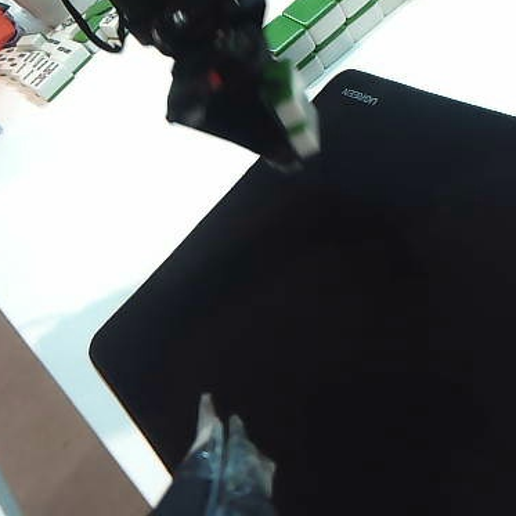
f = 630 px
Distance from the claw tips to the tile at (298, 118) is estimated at 266 millimeters.
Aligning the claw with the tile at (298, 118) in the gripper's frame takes 13 millimeters to the right and 71 millimeters down.
